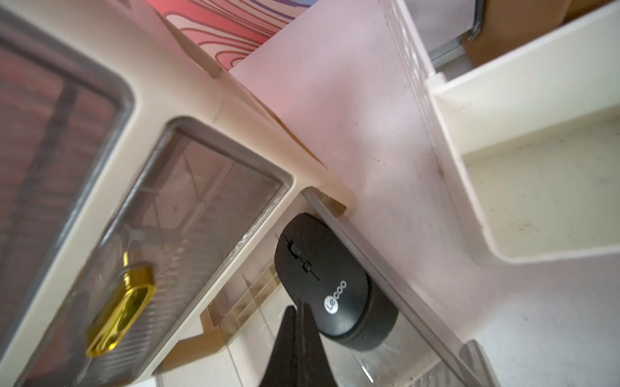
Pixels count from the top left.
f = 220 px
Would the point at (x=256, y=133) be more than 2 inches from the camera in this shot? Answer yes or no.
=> Yes.
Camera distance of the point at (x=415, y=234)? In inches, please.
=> Roughly 6.4 inches from the viewpoint.
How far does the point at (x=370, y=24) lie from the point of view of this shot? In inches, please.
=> 9.2 inches.
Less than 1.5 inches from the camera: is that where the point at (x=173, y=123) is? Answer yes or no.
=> No.
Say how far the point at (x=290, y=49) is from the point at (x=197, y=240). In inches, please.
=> Somewhere around 11.2 inches.
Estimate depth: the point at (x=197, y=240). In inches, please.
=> Approximately 4.4 inches.
